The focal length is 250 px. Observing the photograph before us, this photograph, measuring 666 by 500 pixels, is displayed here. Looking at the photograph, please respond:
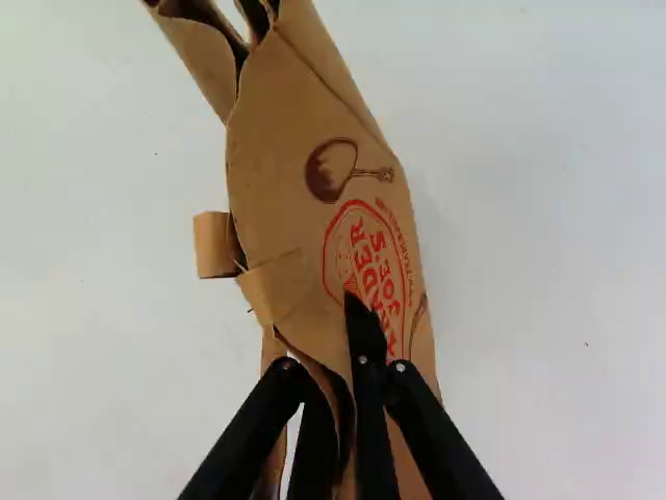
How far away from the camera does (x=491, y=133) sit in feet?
1.307

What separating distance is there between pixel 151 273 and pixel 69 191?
0.200m

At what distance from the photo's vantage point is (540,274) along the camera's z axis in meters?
0.410

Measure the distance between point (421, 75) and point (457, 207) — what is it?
220 mm

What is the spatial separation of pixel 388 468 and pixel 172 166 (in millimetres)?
497

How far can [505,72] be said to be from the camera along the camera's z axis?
392 mm

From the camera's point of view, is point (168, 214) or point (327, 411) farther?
point (168, 214)

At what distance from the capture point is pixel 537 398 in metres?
0.424

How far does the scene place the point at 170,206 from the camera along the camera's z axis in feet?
1.361

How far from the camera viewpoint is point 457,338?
0.419 meters

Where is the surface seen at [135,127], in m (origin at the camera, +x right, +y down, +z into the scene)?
(-0.343, -0.222, 0.406)

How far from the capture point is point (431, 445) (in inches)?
3.63

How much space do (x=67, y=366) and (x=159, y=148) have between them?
42.6 cm

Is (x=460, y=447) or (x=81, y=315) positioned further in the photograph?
(x=81, y=315)

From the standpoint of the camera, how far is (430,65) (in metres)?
0.393

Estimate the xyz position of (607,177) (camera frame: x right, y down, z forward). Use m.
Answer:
(0.442, -0.139, 0.400)

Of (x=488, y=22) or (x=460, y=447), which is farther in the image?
(x=488, y=22)
